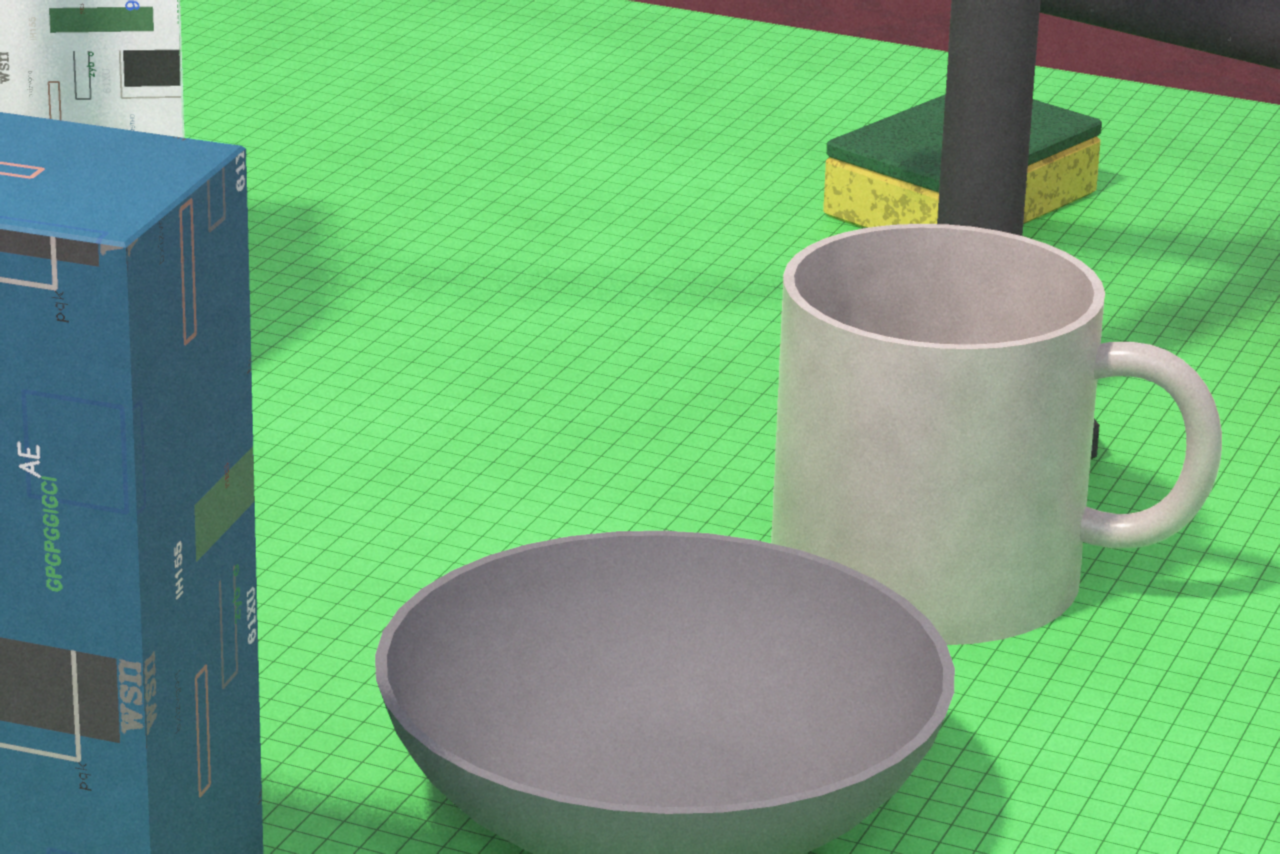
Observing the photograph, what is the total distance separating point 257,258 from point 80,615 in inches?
19.34

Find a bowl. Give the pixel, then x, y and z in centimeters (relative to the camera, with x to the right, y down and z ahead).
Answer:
[663,693], at (0.6, 7.1, 94.6)

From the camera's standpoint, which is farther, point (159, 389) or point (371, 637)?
point (371, 637)

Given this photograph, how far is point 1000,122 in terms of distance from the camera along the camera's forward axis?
1071 millimetres

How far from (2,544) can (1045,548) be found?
1.135 ft

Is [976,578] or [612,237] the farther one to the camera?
[612,237]

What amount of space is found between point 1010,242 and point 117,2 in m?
0.277

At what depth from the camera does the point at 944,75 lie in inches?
56.15

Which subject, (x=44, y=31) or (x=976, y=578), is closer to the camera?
(x=976, y=578)

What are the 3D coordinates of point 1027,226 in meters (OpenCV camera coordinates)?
(0.141, -0.073, 1.280)

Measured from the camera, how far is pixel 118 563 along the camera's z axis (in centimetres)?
74.5

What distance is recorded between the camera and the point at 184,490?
761 millimetres

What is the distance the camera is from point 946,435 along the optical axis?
964mm

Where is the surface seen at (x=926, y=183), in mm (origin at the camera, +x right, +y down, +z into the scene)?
(101, -86, 1245)

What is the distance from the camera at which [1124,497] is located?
1080 millimetres

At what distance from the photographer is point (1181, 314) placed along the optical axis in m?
1.210

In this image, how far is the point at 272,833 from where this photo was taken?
89.3 cm

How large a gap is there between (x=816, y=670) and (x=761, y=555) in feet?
0.117
